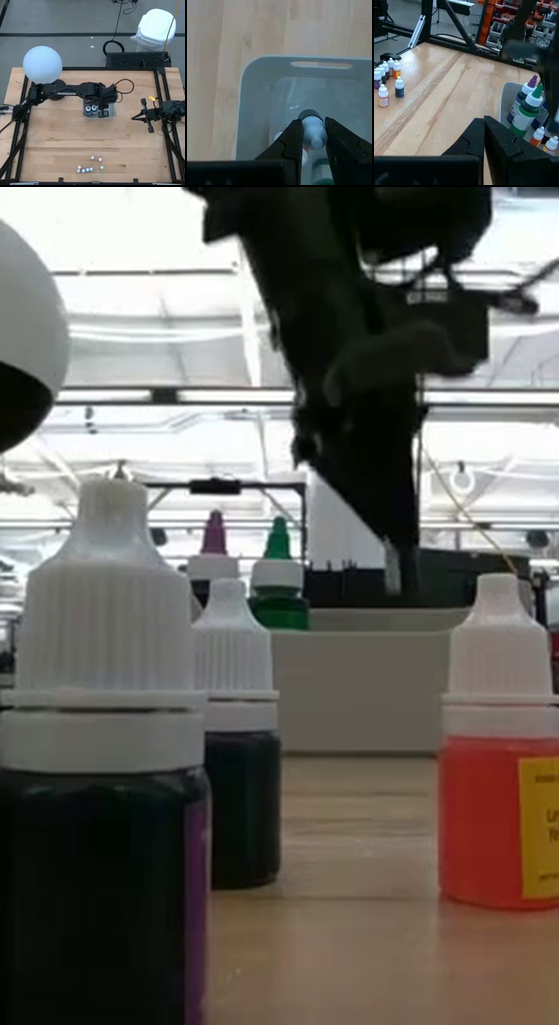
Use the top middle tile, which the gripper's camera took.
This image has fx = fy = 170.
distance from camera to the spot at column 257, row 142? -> It's roughly 19.8 cm from the lens.
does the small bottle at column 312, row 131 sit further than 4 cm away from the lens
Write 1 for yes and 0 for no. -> 1
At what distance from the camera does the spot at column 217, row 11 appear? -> It's roughly 24.9 cm from the lens.
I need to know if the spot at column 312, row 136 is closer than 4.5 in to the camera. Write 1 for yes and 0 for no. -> 1
